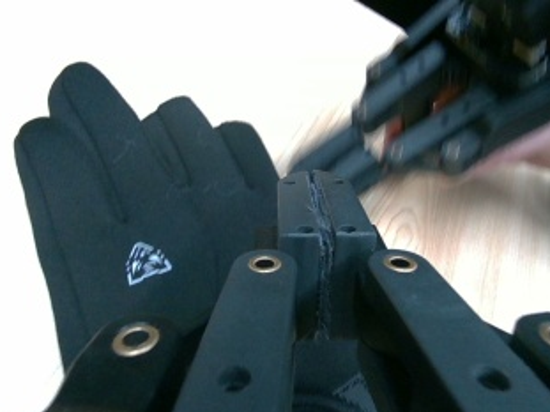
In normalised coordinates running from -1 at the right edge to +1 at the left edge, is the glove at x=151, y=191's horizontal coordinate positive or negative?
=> positive
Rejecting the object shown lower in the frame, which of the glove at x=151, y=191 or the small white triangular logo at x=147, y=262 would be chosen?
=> the glove
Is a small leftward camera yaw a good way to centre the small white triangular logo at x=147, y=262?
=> yes
